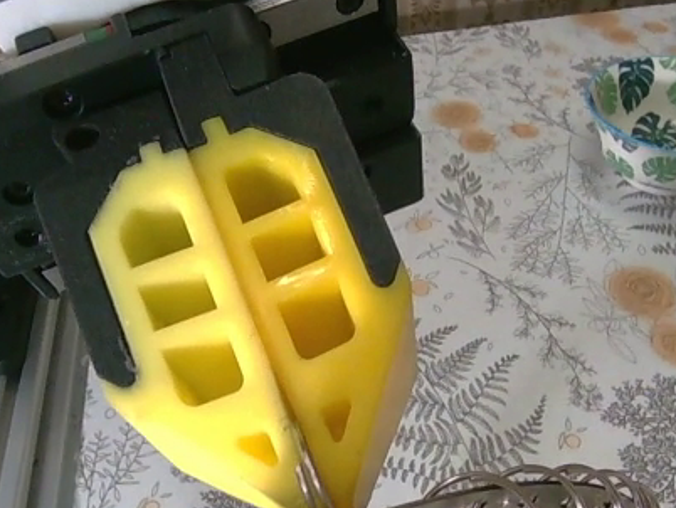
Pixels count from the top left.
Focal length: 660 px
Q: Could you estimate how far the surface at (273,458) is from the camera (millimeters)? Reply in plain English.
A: Estimated at 98 millimetres.
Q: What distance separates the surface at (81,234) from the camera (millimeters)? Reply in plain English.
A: It's roughly 108 millimetres from the lens.
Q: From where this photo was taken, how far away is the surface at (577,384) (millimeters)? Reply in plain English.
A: 336 millimetres, roughly.
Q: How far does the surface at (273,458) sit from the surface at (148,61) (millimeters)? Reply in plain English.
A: Around 73 millimetres, point to point.
